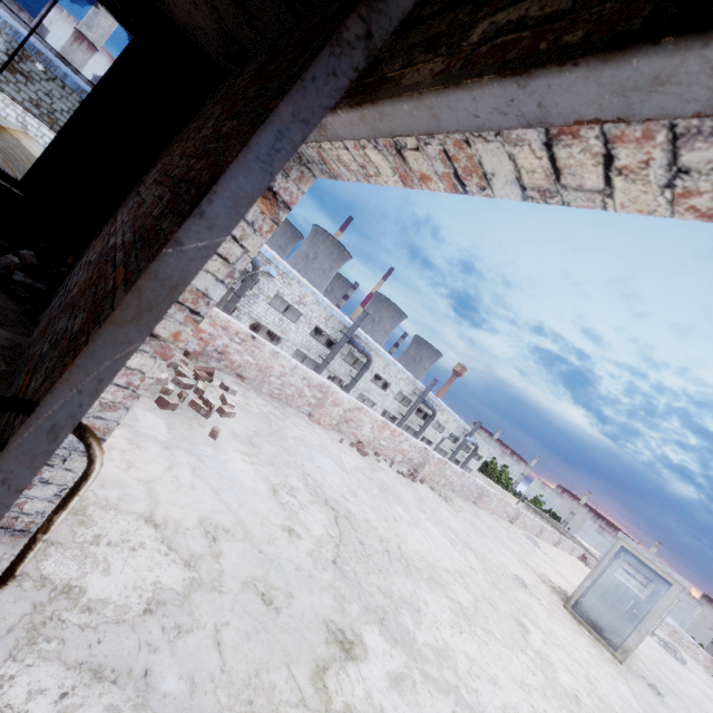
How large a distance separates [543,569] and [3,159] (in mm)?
20551

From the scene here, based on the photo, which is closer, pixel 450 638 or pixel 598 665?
pixel 450 638

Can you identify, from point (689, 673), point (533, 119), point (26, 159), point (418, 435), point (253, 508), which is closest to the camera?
point (533, 119)

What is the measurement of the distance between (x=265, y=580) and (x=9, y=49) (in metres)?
24.6

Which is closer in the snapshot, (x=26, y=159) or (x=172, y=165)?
(x=172, y=165)

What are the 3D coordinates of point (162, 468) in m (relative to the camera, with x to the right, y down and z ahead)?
(-1.53, 0.88, 2.81)

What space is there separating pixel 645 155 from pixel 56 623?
243 cm

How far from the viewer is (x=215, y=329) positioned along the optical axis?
5.60 m

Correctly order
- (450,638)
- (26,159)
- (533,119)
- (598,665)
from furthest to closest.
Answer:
(26,159) > (598,665) > (450,638) > (533,119)

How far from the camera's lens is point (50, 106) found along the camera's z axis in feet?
55.4

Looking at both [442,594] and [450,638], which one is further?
[442,594]

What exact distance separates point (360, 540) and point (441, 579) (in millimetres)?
1593

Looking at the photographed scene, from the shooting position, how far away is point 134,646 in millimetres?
1629

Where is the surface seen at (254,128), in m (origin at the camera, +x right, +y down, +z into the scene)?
(-0.45, -1.01, 1.59)

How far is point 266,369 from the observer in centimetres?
638

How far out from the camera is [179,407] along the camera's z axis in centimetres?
388

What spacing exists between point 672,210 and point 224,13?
398 cm

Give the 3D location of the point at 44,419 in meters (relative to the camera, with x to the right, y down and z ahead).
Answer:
(-0.41, 0.08, 0.47)

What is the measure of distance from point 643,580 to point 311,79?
11.6 metres

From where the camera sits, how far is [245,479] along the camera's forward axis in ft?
11.6

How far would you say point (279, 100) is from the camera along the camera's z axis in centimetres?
155

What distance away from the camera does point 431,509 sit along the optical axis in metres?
7.92

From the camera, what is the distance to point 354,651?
101 inches
